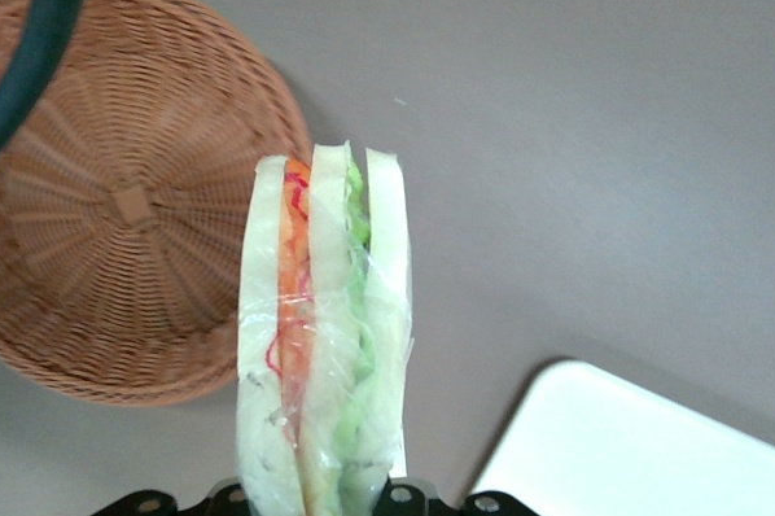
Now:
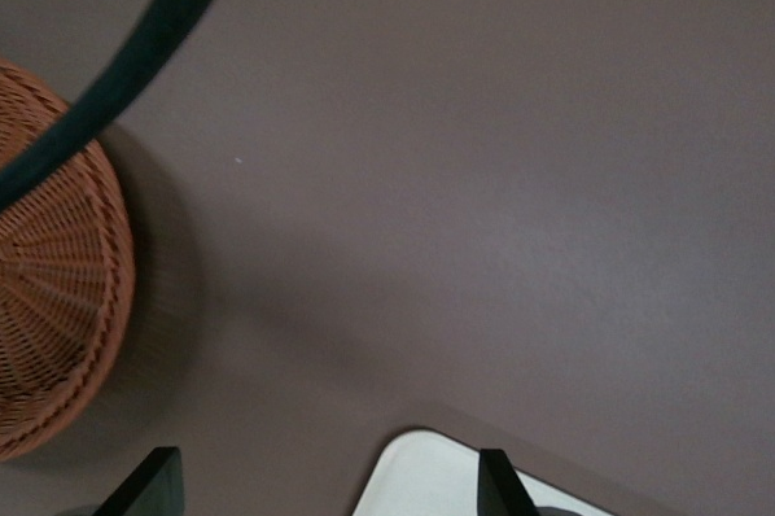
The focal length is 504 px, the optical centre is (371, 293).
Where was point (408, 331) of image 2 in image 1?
[560, 270]
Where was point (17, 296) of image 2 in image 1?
[175, 241]
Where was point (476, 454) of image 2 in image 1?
[616, 381]
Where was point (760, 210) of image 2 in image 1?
out of view
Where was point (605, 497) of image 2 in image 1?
[726, 414]
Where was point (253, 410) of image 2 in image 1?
hidden
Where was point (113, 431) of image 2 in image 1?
hidden
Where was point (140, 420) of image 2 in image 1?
hidden
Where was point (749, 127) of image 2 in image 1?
out of view
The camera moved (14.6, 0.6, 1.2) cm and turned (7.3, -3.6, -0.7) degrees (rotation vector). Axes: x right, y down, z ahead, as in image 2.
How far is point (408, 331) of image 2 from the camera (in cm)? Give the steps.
Match in image 1: (560, 270)
Lens distortion: small
With the camera's turn undone = (560, 270) rotated by (-7.3, 3.6, 0.7) degrees = (598, 337)
Parallax in x = 598 - 408 = 190 px
Pixels from centre = 598 - 371 = 227 px
Depth = (focal length * move right - pixels from centre * move ahead) / parallax = (504 * 14.6 - 227 * 1.2) / 190 = (7358.4 - 272.4) / 190 = 7086 / 190 = 37.3 cm
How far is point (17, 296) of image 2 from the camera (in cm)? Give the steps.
Match in image 1: (175, 241)
Lens distortion: small
With the camera's turn undone = (175, 241) rotated by (-7.3, 3.6, 0.7) degrees = (212, 304)
Parallax in x = 212 - 17 = 195 px
Pixels from centre = 212 - 371 = -159 px
Depth = (focal length * move right - pixels from centre * move ahead) / parallax = (504 * 14.6 - (-159) * 1.2) / 195 = (7358.4 - (-190.8)) / 195 = 7549.2 / 195 = 38.7 cm
